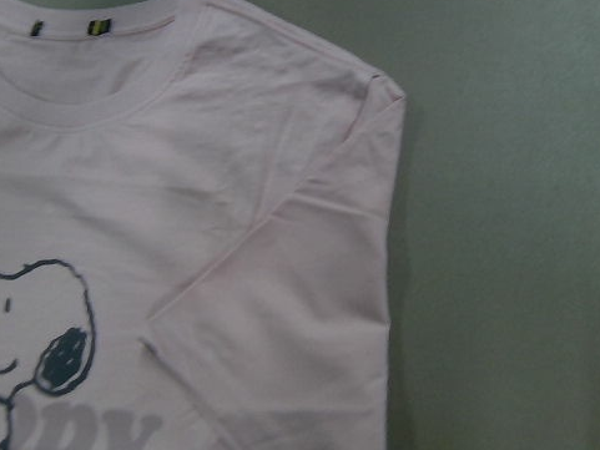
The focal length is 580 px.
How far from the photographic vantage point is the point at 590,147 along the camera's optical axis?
1.007ft

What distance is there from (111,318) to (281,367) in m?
0.106

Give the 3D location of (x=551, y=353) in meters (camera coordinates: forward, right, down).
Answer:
(0.288, 0.126, 0.064)

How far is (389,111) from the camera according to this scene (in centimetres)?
33.4

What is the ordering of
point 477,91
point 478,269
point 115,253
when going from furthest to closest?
1. point 115,253
2. point 477,91
3. point 478,269

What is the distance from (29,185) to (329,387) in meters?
0.231

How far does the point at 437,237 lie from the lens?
314mm

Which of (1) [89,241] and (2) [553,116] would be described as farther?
(1) [89,241]

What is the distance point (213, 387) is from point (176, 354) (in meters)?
0.028

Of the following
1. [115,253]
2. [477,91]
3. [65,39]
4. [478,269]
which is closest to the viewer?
[478,269]

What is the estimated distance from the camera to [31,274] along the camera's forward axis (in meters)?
0.360

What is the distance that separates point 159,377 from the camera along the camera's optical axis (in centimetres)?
32.7

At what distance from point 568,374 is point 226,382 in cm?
17.6

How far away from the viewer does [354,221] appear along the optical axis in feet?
1.066

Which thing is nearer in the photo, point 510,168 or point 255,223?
point 510,168

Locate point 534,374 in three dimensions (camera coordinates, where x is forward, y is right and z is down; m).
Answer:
(0.288, 0.117, 0.075)

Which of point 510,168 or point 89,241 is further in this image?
point 89,241

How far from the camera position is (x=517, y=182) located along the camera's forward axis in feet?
1.021

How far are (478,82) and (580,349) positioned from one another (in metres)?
0.155

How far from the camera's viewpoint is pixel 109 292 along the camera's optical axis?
34.6cm

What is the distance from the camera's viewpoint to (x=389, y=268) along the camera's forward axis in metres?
0.315

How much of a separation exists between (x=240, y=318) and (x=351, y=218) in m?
0.083

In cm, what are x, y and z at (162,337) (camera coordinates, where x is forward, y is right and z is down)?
(33.1, -7.7, 6.3)
